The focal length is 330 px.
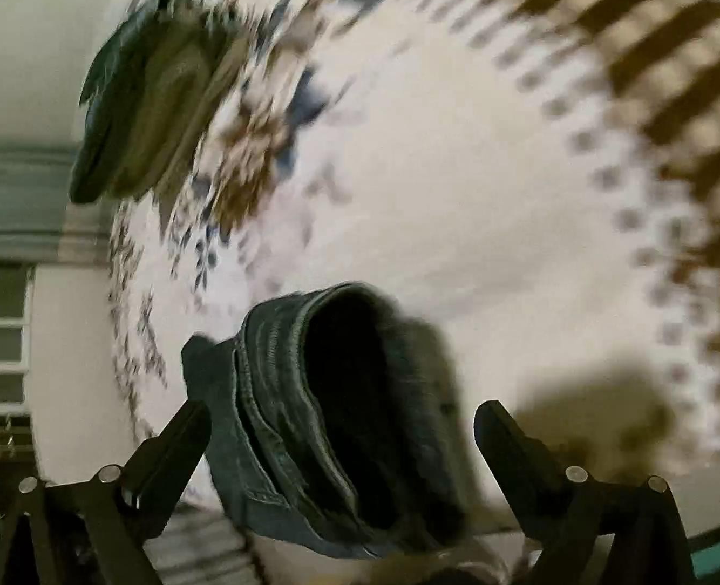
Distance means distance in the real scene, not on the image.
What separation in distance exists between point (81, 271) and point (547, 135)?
2.223 metres

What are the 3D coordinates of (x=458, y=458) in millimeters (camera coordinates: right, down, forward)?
(66, 108, 190)

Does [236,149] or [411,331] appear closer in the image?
[411,331]

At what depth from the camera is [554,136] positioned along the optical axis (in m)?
0.157

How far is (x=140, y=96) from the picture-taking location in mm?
373

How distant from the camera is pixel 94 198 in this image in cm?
45.3

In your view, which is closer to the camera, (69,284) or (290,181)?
(290,181)

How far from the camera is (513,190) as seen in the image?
0.589 feet

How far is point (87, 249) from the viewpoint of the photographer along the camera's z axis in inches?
60.57

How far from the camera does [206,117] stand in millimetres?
456

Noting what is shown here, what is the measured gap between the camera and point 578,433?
0.478ft

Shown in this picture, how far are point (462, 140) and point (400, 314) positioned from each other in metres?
0.128

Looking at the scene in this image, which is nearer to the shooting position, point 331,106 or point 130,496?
point 130,496

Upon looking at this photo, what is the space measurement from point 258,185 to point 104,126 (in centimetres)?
33.2

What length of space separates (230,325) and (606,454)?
39.0 cm

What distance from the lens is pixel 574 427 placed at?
14.8cm

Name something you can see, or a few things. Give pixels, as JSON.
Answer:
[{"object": "jeans", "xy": [332, 418]}]

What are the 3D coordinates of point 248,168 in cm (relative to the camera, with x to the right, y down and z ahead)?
(-13.2, -15.1, 36.2)
